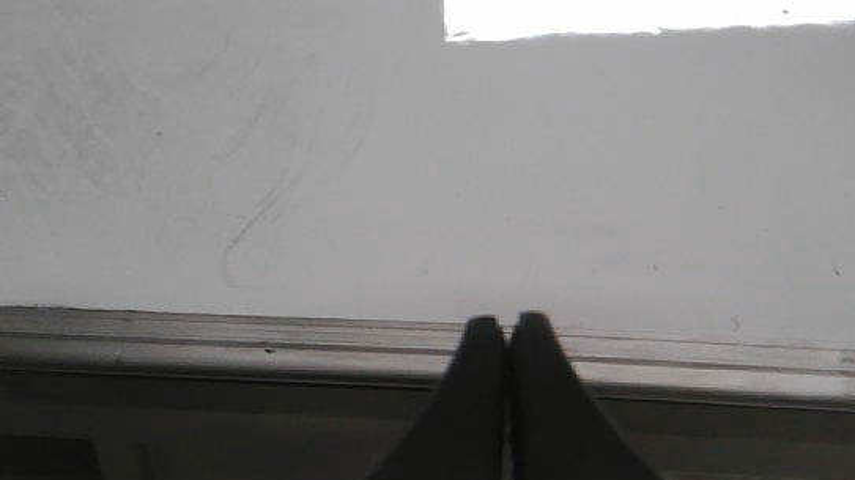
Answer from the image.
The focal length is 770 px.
Q1. How much lateral travel brings the tool tip in line with the faint grey curved trace at column 252, row 224? Report lengths in m. Reply in plain English.
A1. About 0.095 metres to the left, I think.

Q2. Is the faint grey curved trace at column 252, row 224 still farther away than 0.087 metres along the line the tool tip is pointing? (yes/no)
A2. yes

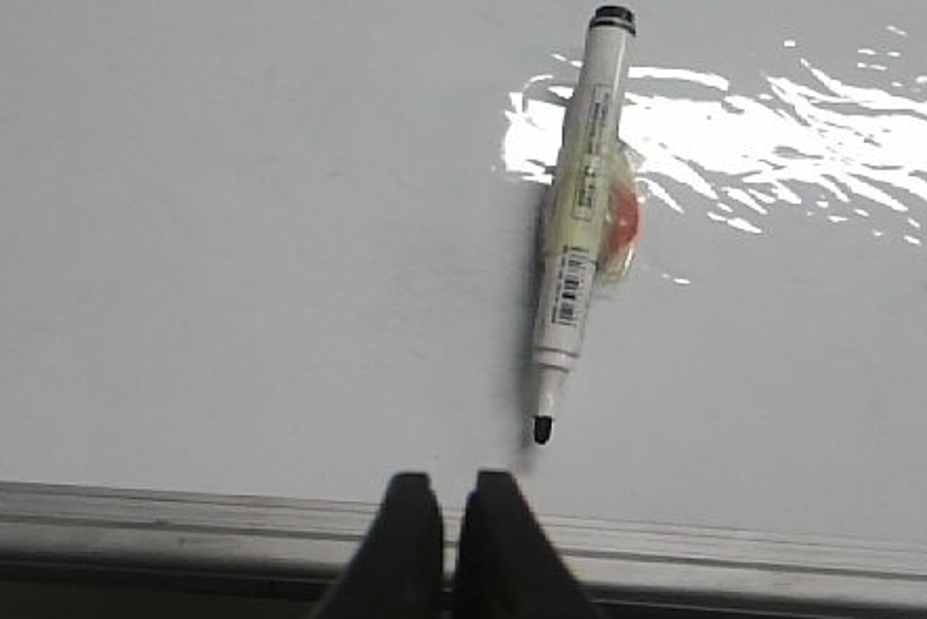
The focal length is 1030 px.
Q3. How much lateral travel brings the tool tip in line with the whiteboard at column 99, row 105? Report lengths in m. Reply in plain English.
A3. About 0.110 metres to the left, I think.

Q4. Is the white marker still farther away than 0.4 metres along the line the tool tip is pointing? (yes/no)
A4. no

